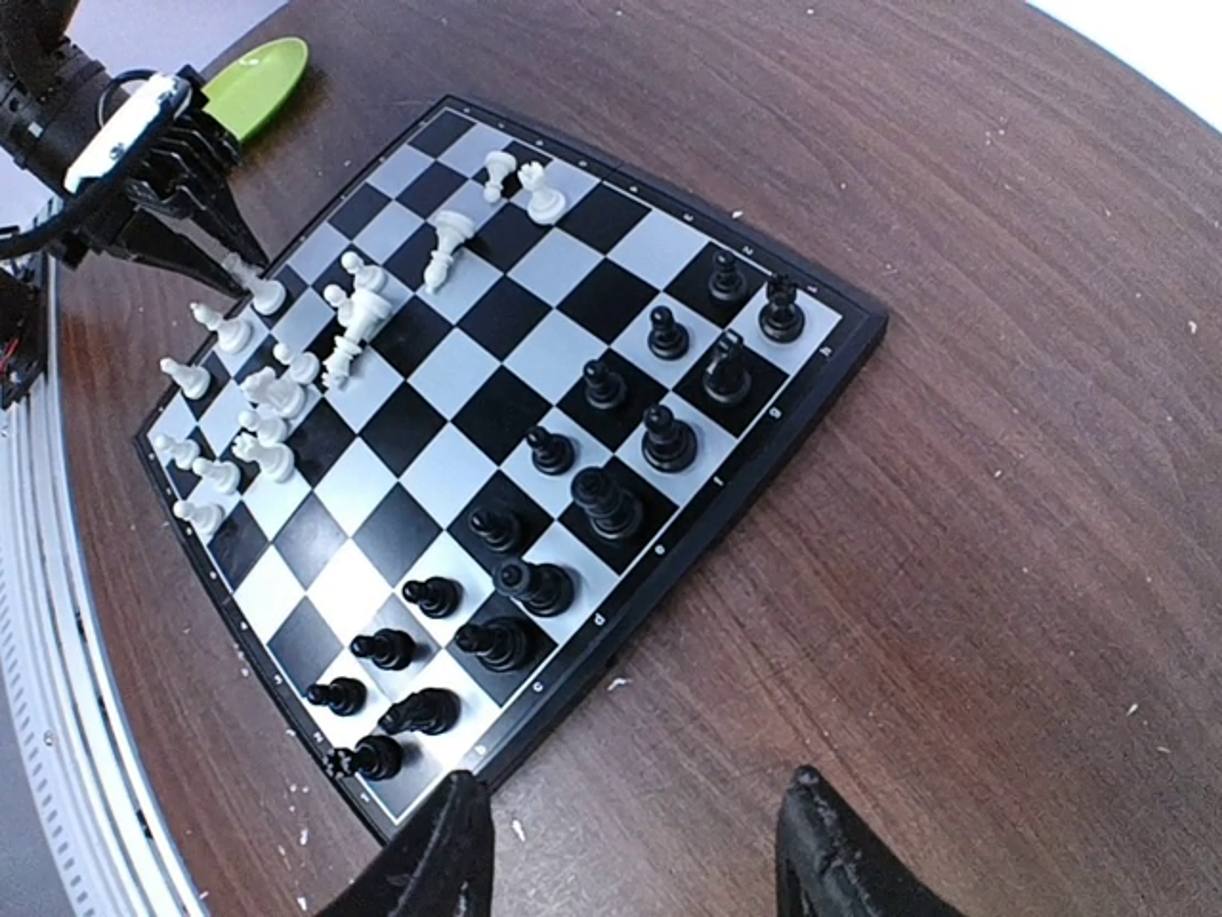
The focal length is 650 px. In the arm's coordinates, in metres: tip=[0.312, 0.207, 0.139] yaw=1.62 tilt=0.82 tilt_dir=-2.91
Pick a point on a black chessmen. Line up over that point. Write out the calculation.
Black chessmen: pixel (541, 587)
Where the gripper would land: (702, 749)
Error right in the picture ≈ -0.044 m
Error up in the picture ≈ 0.053 m
Picture right, in the arm's axes = (cos(yaw), sin(yaw)) = (cos(1.62), sin(1.62)) = (-0.049, 0.999)
Picture up, in the arm's axes = (-sin(yaw), cos(yaw)) = (-0.999, -0.049)
Move = error right × picture right + error up × picture up = -0.044 × (-0.049, 0.999) + 0.053 × (-0.999, -0.049) = (-0.051, -0.047) m
New position = tip + move = (0.312, 0.207) + (-0.051, -0.047) = (0.261, 0.160) m
Distance to move = √((-0.051)² + (-0.047)²) = 0.069 m
Already lined up (within 0.02 m)? 0.069 ≥ 0.02, so no
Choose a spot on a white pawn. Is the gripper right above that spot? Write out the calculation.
White pawn: pixel (193, 381)
Where the gripper would land: (702, 749)
Error right in the picture ≈ -0.251 m
Error up in the picture ≈ 0.165 m
Picture right, in the arm's axes = (cos(yaw), sin(yaw)) = (cos(1.62), sin(1.62)) = (-0.049, 0.999)
Picture up, in the arm's axes = (-sin(yaw), cos(yaw)) = (-0.999, -0.049)
Move = error right × picture right + error up × picture up = -0.251 × (-0.049, 0.999) + 0.165 × (-0.999, -0.049) = (-0.153, -0.259) m
New position = tip + move = (0.312, 0.207) + (-0.153, -0.259) = (0.159, -0.052) m
Distance to move = √((-0.153)² + (-0.259)²) = 0.301 m
Lined up (within 0.02 m)? 0.301 ≥ 0.02, so no
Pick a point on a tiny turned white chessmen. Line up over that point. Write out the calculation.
Tiny turned white chessmen: pixel (545, 209)
Where the gripper would land: (702, 749)
Error right in the picture ≈ -0.053 m
Error up in the picture ≈ 0.220 m
Picture right, in the arm's axes = (cos(yaw), sin(yaw)) = (cos(1.62), sin(1.62)) = (-0.049, 0.999)
Picture up, in the arm's axes = (-sin(yaw), cos(yaw)) = (-0.999, -0.049)
Move = error right × picture right + error up × picture up = -0.053 × (-0.049, 0.999) + 0.220 × (-0.999, -0.049) = (-0.217, -0.064) m
New position = tip + move = (0.312, 0.207) + (-0.217, -0.064) = (0.095, 0.143) m
Distance to move = √((-0.217)² + (-0.064)²) = 0.226 m
Already lined up (within 0.02 m)? 0.226 ≥ 0.02, so no
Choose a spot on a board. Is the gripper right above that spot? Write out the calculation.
Board: pixel (478, 362)
Where the gripper would land: (702, 749)
Error right in the picture ≈ -0.082 m
Error up in the picture ≈ 0.150 m
Picture right, in the arm's axes = (cos(yaw), sin(yaw)) = (cos(1.62), sin(1.62)) = (-0.049, 0.999)
Picture up, in the arm's axes = (-sin(yaw), cos(yaw)) = (-0.999, -0.049)
Move = error right × picture right + error up × picture up = -0.082 × (-0.049, 0.999) + 0.150 × (-0.999, -0.049) = (-0.146, -0.089) m
New position = tip + move = (0.312, 0.207) + (-0.146, -0.089) = (0.166, 0.118) m
Distance to move = √((-0.146)² + (-0.089)²) = 0.171 m
Lined up (within 0.02 m)? 0.171 ≥ 0.02, so no
